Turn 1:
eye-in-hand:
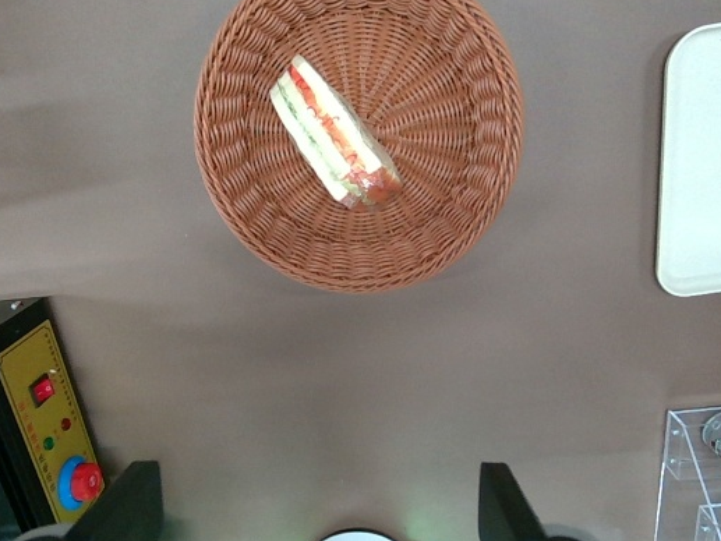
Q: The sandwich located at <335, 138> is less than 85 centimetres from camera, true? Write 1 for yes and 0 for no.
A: 1
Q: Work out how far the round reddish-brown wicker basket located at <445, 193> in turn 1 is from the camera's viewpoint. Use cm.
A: 54.0 centimetres
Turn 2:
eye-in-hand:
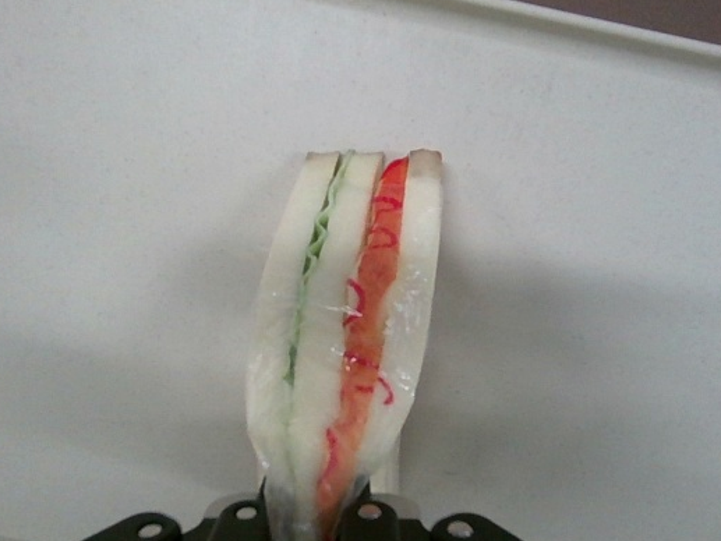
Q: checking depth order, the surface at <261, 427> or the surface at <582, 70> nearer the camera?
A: the surface at <261, 427>
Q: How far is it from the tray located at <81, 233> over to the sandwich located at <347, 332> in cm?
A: 12.2 centimetres
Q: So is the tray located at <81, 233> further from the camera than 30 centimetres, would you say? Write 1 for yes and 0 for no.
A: 0
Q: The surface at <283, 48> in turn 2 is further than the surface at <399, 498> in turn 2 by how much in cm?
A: 6.2 centimetres
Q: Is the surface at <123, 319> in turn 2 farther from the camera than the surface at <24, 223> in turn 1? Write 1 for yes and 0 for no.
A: 0
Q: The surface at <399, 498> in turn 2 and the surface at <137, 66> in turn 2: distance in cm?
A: 16.7 centimetres
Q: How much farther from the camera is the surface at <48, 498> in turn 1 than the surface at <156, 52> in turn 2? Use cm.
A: 36.7 centimetres
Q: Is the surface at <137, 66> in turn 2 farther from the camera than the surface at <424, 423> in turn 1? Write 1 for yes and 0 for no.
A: 0
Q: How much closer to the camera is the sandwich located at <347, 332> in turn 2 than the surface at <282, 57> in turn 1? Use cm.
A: 35.9 centimetres
